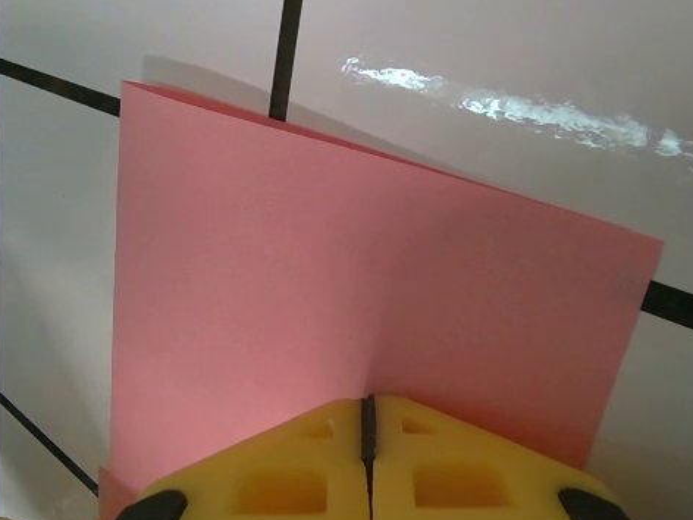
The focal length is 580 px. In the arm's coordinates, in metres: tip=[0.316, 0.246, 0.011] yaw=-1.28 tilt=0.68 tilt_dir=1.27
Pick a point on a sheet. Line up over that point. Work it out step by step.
Sheet: at (360, 253)
Where the gripper would land: (377, 425)
Offset right in the picture ~ -0.002 m
Offset up in the picture ~ 0.029 m
Picture right, in the arm's axes = (cos(yaw), sin(yaw)) = (cos(-1.28), sin(-1.28)) = (0.287, -0.958)
Picture up, in the arm's axes = (-sin(yaw), cos(yaw)) = (0.958, 0.287)
Move = offset right * picture right + offset up * picture up = -0.002 * (0.287, -0.958) + 0.029 * (0.958, 0.287) = (0.027, 0.010) m
Target = tip + move = (0.316, 0.246) + (0.027, 0.010) = (0.343, 0.256) m
Length of the move = sqrt(0.027**2 + 0.010**2) = 0.029 m
Lined up before the move (within 0.02 m)? 0.029 >= 0.02, so no
